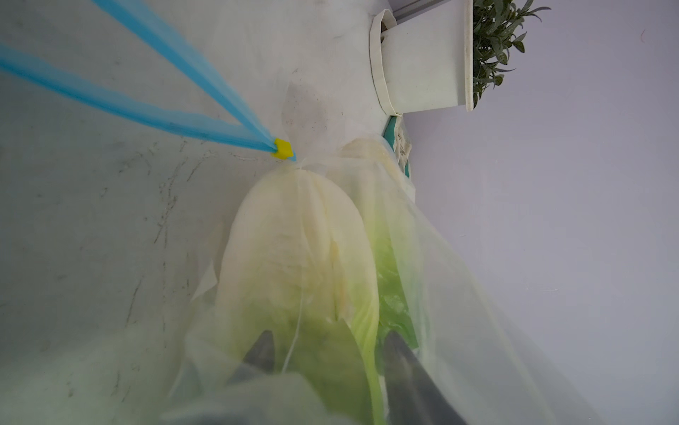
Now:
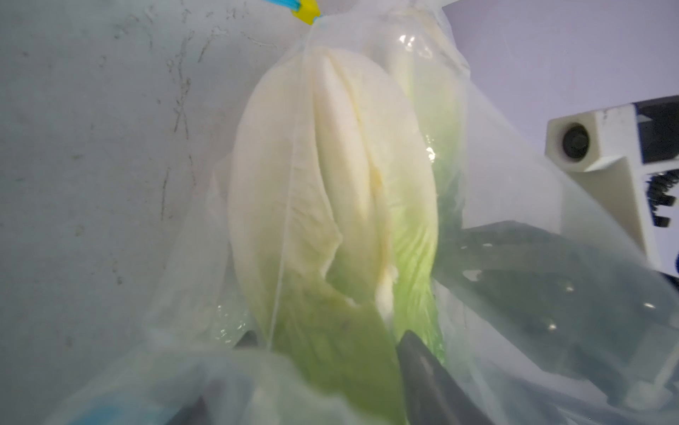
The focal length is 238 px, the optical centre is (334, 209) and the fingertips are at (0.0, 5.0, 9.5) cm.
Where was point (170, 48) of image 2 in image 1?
[165, 174]
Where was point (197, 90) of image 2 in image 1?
[181, 204]
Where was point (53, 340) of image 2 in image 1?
out of view
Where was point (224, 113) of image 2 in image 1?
[201, 220]
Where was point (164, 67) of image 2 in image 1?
[156, 189]
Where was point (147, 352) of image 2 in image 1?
out of view
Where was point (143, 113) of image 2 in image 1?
[129, 230]
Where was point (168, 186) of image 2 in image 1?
[138, 292]
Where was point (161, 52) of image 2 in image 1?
[156, 178]
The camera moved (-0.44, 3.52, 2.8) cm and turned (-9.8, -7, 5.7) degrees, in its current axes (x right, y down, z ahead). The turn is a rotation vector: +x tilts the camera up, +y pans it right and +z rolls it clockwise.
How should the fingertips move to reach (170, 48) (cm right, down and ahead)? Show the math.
Match in image 1: (165, 174)
Lens distortion: small, but non-square pixels can throw off triangulation
Estimated depth ≈ 10.7 cm
Right of the camera ≈ -7.4 cm
Down from the camera ≈ -6.8 cm
Offset = (right, down, depth) − fingertips = (-7.4, -6.8, 10.7) − (0.0, 5.0, 9.5) = (-7.4, -11.8, 1.2) cm
Between the fingers? no
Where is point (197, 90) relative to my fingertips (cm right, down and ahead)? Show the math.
Match in image 1: (181, 204)
Lens distortion: small, but non-square pixels can throw off triangulation
Estimated depth ≈ 11.5 cm
Right of the camera ≈ -6.6 cm
Down from the camera ≈ -5.4 cm
Offset = (right, down, depth) − fingertips = (-6.6, -5.4, 11.5) − (0.0, 5.0, 9.5) = (-6.6, -10.4, 2.0) cm
Between the fingers? no
